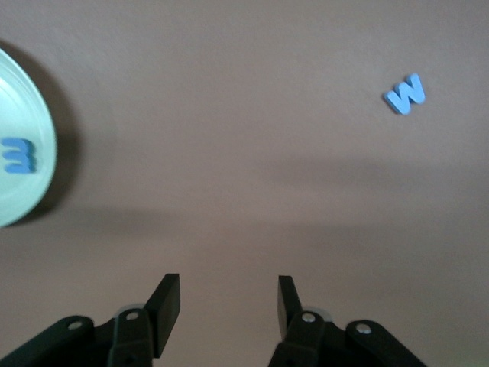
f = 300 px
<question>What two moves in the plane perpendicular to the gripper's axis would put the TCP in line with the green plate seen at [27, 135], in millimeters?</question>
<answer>215 mm left and 102 mm up</answer>
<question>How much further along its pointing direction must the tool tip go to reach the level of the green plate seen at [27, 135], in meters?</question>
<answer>around 0.146 m</answer>
